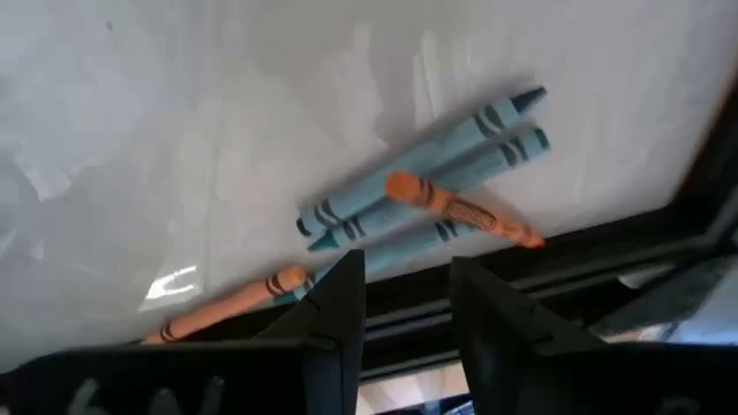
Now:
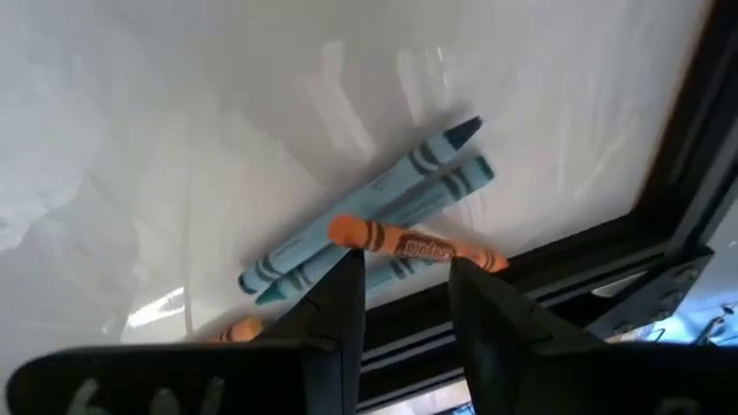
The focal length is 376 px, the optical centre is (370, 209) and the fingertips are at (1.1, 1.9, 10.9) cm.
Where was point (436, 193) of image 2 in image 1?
[492, 158]
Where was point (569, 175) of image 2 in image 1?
[614, 159]
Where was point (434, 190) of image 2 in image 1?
[490, 155]
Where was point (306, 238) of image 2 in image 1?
[367, 183]
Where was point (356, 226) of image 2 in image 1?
[411, 183]
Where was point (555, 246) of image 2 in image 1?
[590, 230]
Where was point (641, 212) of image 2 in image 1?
[677, 206]
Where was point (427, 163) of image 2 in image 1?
[491, 124]
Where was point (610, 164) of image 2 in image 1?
[653, 153]
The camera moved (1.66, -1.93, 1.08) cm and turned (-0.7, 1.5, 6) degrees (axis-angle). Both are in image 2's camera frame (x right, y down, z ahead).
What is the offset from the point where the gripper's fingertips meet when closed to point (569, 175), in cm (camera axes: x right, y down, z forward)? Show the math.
Same point in image 1: (614, 159)
Lens distortion: small
Without the rotation = (614, 159) rotated by (0.7, -1.5, -6) degrees = (594, 131)
Shift in y = 131 - 175 = -44 px
Pixels from centre = 131 - 209 = -78 px
Depth = (focal length * move down - pixels from centre * move ahead) / shift = (376 * (-1.93) - (-78) * 1.08) / (-44) = (-725.68 - (-84.24)) / (-44) = -641.44 / (-44) = 14.6 cm
Right of the camera = (x - centre x) * depth / focal length = (569 - 370) * 14.6 / 376 = 7.7 cm
Down from the camera = (y - centre y) * depth / focal length = (175 - 209) * 14.6 / 376 = -1.3 cm
From the fingertips = (right, down, depth) - fingertips = (7.7, -1.3, 14.6) - (1.1, 1.9, 10.9) = (6.6, -3.2, 3.7) cm
Between the fingers? no
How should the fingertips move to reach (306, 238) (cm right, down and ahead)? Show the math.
Same point in image 1: (367, 183)
Lens distortion: small
Without the rotation = (367, 183) rotated by (0.7, -1.5, -6) degrees = (354, 179)
Shift in y = 179 - 238 = -59 px
Pixels from centre = 179 - 209 = -30 px
Depth = (focal length * move down - pixels from centre * move ahead) / shift = (376 * (-1.93) - (-30) * 1.08) / (-59) = (-725.68 - (-32.4)) / (-59) = -693.28 / (-59) = 11.8 cm
Right of the camera = (x - centre x) * depth / focal length = (306 - 370) * 11.8 / 376 = -2.0 cm
Down from the camera = (y - centre y) * depth / focal length = (238 - 209) * 11.8 / 376 = 0.9 cm
From the fingertips = (right, down, depth) - fingertips = (-2.0, 0.9, 11.8) - (1.1, 1.9, 10.9) = (-3.1, -1.0, 0.9) cm
Between the fingers? maybe
